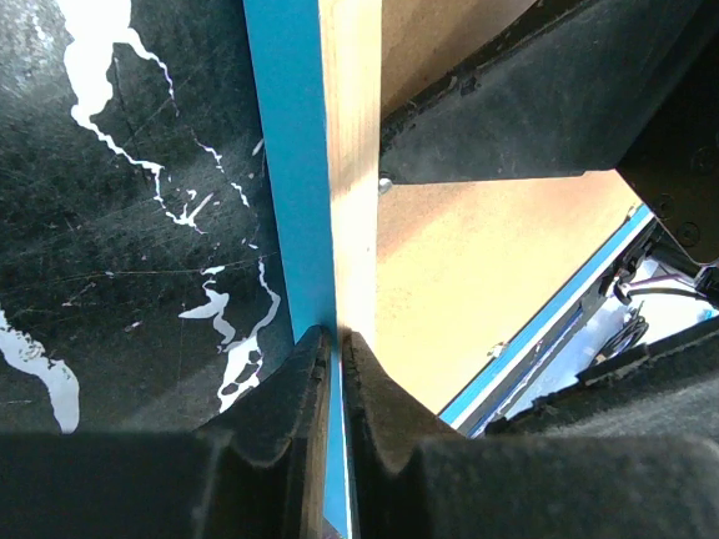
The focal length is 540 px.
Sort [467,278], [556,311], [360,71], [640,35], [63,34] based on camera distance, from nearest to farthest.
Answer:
[63,34] → [360,71] → [640,35] → [467,278] → [556,311]

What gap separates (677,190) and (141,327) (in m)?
0.135

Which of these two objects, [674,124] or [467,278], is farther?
[467,278]

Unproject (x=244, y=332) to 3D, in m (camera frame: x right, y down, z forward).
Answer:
(-0.031, 0.017, 0.145)

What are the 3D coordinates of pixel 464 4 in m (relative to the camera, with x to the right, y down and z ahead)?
(0.024, -0.061, 0.124)

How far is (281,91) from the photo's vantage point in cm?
10.0

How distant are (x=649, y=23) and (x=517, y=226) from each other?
0.124 meters

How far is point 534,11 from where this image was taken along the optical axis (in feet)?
0.368

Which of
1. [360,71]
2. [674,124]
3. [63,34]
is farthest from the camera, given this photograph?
[674,124]

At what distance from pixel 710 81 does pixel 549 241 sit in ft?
0.502

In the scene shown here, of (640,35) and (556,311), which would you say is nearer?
(640,35)

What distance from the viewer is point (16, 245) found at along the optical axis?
8.6cm

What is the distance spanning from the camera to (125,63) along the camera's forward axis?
0.275 feet

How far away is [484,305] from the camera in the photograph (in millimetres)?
261

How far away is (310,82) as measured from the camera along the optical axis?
9.4 cm

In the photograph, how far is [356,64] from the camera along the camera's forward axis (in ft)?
0.310

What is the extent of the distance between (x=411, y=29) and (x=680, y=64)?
0.067 meters

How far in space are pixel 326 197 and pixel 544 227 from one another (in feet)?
0.586

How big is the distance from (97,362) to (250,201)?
0.047 m

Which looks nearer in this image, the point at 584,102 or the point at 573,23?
the point at 573,23

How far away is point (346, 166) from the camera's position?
108 mm

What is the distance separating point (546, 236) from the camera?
27.0 cm

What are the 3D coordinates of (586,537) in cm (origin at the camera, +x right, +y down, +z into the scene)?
(1.3, 1.5, 3.0)
